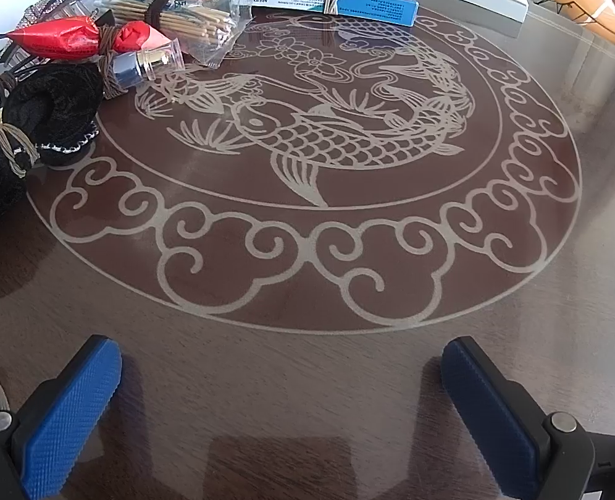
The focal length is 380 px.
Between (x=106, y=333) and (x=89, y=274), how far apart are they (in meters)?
0.026

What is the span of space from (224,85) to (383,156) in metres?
0.096

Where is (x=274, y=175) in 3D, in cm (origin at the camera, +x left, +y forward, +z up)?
(1.4, 15.5, 3.1)

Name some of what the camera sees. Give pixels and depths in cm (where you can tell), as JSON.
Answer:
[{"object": "red packet", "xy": [60, 37], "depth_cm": 15.4}, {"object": "round glass table", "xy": [396, 300]}]

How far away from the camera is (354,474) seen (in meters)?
0.096

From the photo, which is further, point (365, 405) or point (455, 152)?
point (455, 152)

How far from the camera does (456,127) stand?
181 millimetres

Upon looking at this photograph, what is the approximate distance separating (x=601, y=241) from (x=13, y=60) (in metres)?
0.373

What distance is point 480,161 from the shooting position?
0.168 meters

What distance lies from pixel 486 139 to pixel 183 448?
192 mm

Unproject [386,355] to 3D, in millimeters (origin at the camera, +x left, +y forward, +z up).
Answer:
(-25, 117, -34)

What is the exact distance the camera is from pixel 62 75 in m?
0.127

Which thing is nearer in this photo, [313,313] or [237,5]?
[313,313]

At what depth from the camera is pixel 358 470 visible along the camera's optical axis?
9.7 centimetres

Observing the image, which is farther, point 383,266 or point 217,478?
point 383,266

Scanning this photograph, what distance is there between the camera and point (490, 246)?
14.1 cm

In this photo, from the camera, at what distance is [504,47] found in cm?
25.0

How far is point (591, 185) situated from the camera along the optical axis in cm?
16.8
